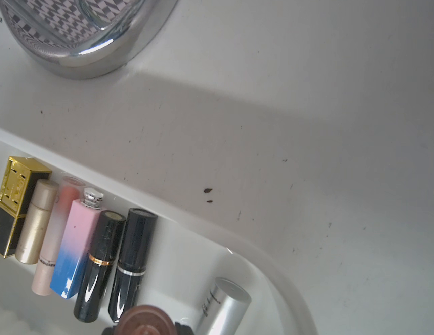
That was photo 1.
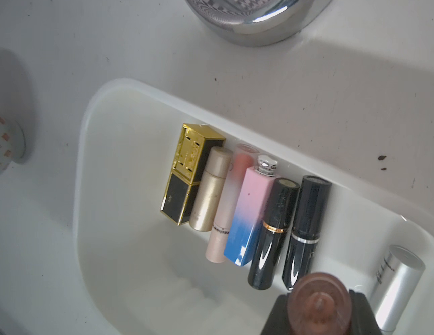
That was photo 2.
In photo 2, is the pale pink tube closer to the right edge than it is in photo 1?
yes
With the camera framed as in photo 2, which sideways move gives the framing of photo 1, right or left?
right
